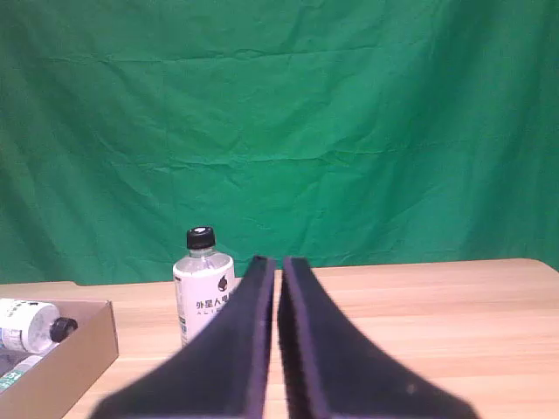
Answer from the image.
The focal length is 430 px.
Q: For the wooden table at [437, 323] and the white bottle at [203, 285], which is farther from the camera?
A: The wooden table
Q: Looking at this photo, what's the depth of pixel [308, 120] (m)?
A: 1.070 metres
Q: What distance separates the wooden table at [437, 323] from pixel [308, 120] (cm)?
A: 60.5 centimetres
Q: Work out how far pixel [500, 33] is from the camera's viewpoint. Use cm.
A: 97.0 centimetres
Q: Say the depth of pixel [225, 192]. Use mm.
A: 1127 millimetres
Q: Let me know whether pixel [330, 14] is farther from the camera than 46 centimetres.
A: Yes
